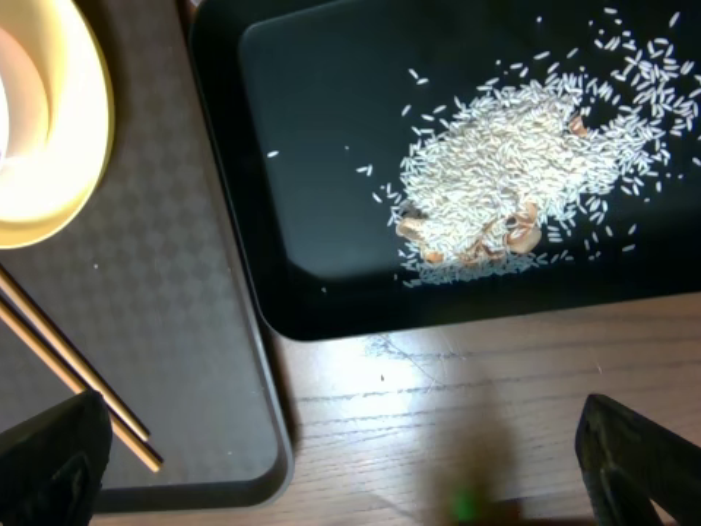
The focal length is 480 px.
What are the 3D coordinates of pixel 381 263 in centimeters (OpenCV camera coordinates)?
(1.9, 0.0, 29.0)

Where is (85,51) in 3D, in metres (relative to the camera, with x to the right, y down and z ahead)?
(-0.152, -0.121, 0.265)

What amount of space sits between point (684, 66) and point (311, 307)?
0.236 meters

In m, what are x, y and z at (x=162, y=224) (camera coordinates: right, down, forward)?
(-0.120, -0.025, 0.300)

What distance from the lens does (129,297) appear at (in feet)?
1.047

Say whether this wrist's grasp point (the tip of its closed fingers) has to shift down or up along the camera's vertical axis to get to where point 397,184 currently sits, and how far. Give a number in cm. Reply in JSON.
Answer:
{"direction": "up", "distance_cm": 7.9}

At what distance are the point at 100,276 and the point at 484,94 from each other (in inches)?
10.60

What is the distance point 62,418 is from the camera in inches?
3.21

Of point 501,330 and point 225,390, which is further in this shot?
point 225,390

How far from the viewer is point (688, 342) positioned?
28.4 cm

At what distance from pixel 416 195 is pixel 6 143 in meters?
0.227

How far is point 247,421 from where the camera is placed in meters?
0.337

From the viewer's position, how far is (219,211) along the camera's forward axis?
0.292 metres

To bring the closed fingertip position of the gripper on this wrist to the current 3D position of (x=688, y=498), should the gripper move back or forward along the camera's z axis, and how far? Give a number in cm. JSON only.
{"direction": "back", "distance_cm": 3.0}

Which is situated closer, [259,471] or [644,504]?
[644,504]

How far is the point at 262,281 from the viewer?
10.94 inches

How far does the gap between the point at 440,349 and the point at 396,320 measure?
4.7 cm

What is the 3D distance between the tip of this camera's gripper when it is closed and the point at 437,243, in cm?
19.7

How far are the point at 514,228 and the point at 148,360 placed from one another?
0.260m

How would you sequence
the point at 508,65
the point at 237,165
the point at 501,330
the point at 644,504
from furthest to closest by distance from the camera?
the point at 501,330, the point at 237,165, the point at 508,65, the point at 644,504

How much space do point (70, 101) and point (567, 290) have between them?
31.4cm

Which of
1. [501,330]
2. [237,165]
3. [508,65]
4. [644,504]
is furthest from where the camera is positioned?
[501,330]

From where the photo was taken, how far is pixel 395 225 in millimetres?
281

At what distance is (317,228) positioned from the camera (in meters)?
0.288

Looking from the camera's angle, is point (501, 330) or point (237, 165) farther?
point (501, 330)

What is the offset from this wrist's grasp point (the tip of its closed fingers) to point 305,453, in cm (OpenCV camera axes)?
(-2.9, 10.4, 24.8)

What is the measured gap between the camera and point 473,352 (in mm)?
303
